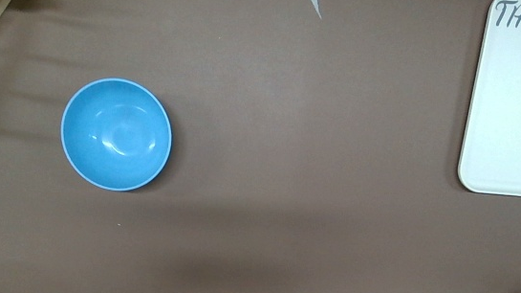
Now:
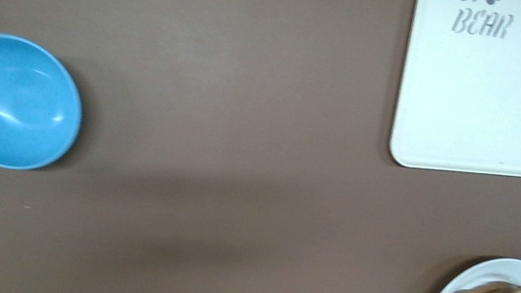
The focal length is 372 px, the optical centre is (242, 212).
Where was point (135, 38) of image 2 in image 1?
[219, 77]
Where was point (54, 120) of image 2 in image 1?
[147, 148]
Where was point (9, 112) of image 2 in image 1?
[112, 142]
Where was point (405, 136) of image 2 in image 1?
[474, 162]
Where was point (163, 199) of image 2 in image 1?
[238, 220]
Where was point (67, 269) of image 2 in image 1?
[149, 281]
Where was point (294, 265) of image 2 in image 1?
[360, 287]
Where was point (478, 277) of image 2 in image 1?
out of view
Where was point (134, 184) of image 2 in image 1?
[212, 205]
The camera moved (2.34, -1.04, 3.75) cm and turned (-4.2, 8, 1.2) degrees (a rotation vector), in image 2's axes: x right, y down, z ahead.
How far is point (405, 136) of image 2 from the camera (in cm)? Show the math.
Same point in image 1: (474, 162)
Lens distortion: small
With the camera's turn undone = (474, 162) rotated by (4.2, -8, -1.2) degrees = (408, 134)
Disparity in x = 408 − 405 = 3 px, too small to triangulate
Estimated depth ≈ 50.6 cm
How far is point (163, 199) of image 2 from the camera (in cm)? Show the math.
Same point in image 1: (238, 220)
Lens distortion: small
With the camera's turn undone = (238, 220) rotated by (4.2, -8, -1.2) degrees = (185, 193)
Disparity in x = 185 − 163 = 22 px
Pixels from centre = 185 − 242 = -57 px
Depth = (focal length × move right − pixels from centre × move ahead) ÷ disparity = (372 × 2.34 − (-57) × 3.75) ÷ 22 = (870.48 − (-213.75)) ÷ 22 = 1084.23 ÷ 22 = 49.3 cm
